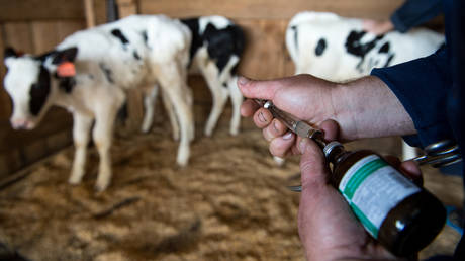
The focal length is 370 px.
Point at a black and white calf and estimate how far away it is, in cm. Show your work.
Pixel: (103, 82)
Endpoints: (14, 106), (188, 58)
Size in the image = sqrt((188 - 14)**2 + (106 - 58)**2) = 180 px
Real size ~ 85.0 cm
Distance from the camera = focal length * real size / size in the image = 370 * 85.0 / 180 = 174.7 cm
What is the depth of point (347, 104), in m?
0.879
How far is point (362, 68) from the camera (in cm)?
179.7
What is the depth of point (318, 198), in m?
0.637
